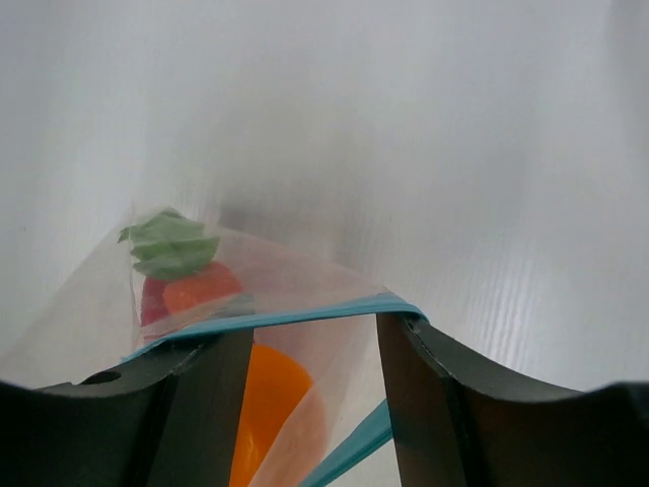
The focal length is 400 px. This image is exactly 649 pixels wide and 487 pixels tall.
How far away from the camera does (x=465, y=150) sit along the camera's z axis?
250 millimetres

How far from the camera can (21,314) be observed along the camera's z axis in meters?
0.31

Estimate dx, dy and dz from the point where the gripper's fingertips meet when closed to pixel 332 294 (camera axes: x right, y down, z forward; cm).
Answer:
(0.9, 1.1, 11.4)

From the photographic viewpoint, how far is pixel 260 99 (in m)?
0.27

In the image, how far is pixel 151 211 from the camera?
289mm

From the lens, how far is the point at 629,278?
23.7 cm

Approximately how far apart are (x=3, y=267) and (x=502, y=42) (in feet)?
1.31

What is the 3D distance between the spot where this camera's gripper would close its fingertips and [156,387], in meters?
0.09

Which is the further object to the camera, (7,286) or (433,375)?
(7,286)

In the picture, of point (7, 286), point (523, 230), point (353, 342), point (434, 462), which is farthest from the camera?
point (7, 286)

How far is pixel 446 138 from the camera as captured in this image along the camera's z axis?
0.25 meters

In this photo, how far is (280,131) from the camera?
0.27 meters

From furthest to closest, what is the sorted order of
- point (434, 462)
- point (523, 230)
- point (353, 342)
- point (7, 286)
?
point (7, 286) > point (353, 342) > point (523, 230) > point (434, 462)

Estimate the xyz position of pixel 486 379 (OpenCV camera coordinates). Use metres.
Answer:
(0.030, 0.025, 0.074)

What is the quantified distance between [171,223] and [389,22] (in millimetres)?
201

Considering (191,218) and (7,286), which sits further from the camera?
(7,286)

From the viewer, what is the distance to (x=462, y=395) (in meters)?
0.07

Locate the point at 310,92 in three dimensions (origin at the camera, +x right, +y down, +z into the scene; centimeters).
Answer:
(-0.9, -10.3, 26.6)

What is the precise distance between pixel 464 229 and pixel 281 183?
125 mm

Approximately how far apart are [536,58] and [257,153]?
0.19 m

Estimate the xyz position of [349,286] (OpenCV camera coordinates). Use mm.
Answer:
(17, 26, 264)

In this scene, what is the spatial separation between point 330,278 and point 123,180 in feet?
0.56

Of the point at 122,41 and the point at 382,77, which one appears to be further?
the point at 122,41

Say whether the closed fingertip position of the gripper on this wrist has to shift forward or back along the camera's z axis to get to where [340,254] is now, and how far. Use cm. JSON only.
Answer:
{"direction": "forward", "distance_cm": 11.8}

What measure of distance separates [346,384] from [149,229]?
177 mm

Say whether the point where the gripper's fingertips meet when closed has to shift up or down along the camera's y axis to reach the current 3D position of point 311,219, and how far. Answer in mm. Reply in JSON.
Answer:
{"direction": "up", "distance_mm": 39}

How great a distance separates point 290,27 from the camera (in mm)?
266
